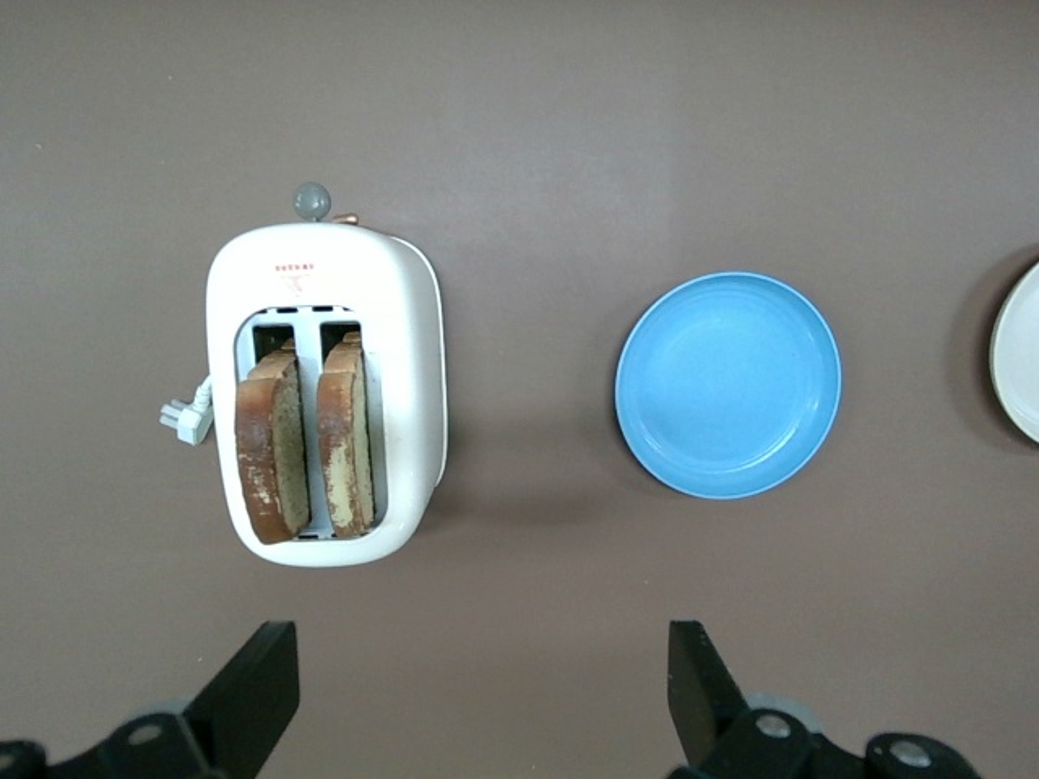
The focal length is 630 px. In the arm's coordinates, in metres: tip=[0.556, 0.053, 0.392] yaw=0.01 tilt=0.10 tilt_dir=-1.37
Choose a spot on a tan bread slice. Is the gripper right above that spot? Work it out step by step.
Tan bread slice: pixel (268, 417)
Going straight down, the gripper lands at: (504, 381)
Offset right in the image: about -0.123 m
Offset up in the image: about 0.020 m, ignoring height (the point only appears below the landing spot because of the viewpoint)
Image right, in the arm's axes = (cos(yaw), sin(yaw)) = (cos(0.01), sin(0.01)) = (1.000, 0.010)
Image up, in the arm's axes = (-sin(yaw), cos(yaw)) = (-0.010, 1.000)
Move = offset right * image right + offset up * image up = -0.123 * (1.000, 0.010) + 0.020 * (-0.010, 1.000) = (-0.123, 0.019) m
Target = tip + move = (0.556, 0.053) + (-0.123, 0.019) = (0.433, 0.072) m
Distance to move = sqrt((-0.123)^2 + 0.019^2) = 0.124 m
Lined up (within 0.02 m)? 0.124 >= 0.02, so no
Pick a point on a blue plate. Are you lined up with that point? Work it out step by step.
Blue plate: pixel (731, 361)
Going straight down, the gripper lands at: (504, 381)
Offset right in the image: about 0.202 m
Offset up in the image: about 0.014 m
Image right, in the arm's axes = (cos(yaw), sin(yaw)) = (cos(0.01), sin(0.01)) = (1.000, 0.010)
Image up, in the arm's axes = (-sin(yaw), cos(yaw)) = (-0.010, 1.000)
Move = offset right * image right + offset up * image up = 0.202 * (1.000, 0.010) + 0.014 * (-0.010, 1.000) = (0.202, 0.016) m
Target = tip + move = (0.556, 0.053) + (0.202, 0.016) = (0.758, 0.069) m
Distance to move = sqrt(0.202^2 + 0.016^2) = 0.203 m
Lined up (within 0.02 m)? 0.203 >= 0.02, so no
